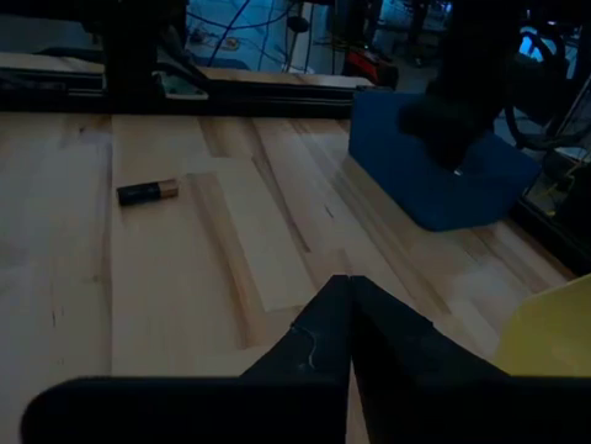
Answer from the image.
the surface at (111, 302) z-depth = 9.9in
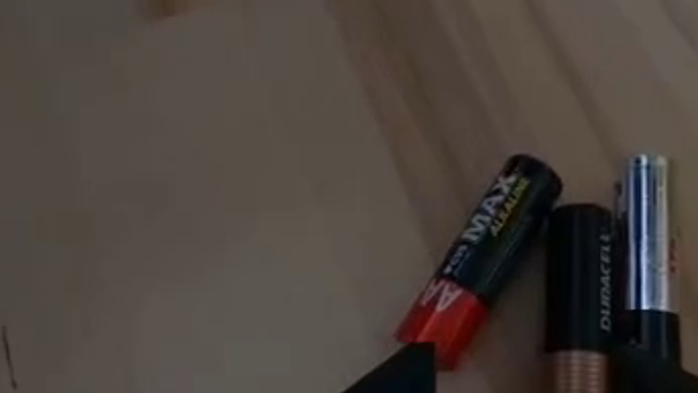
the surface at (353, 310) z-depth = 5.6in
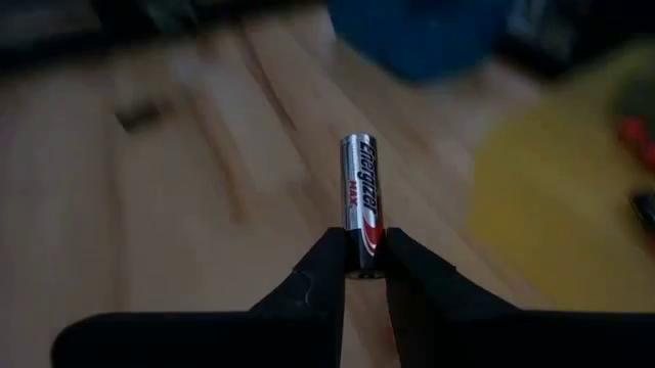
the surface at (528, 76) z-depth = 12.7in
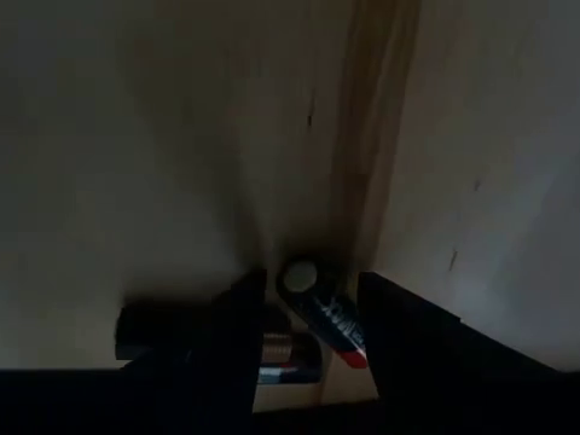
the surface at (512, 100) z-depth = 2.8in
